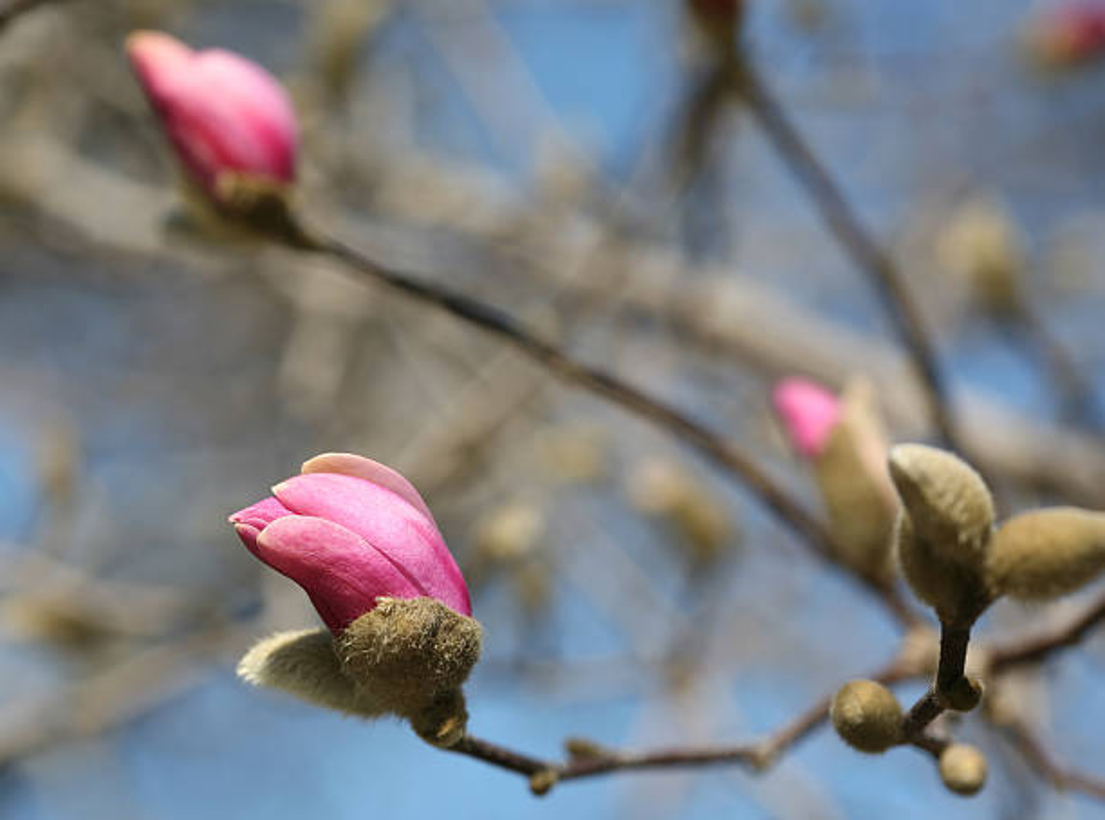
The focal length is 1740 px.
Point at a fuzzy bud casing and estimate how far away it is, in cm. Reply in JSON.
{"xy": [858, 484], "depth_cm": 33.6}
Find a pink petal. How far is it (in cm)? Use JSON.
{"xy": [381, 528], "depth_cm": 24.7}
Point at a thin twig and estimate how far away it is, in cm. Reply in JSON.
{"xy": [679, 755], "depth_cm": 29.0}
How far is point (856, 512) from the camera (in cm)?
33.8
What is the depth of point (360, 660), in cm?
24.9
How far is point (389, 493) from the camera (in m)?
0.252
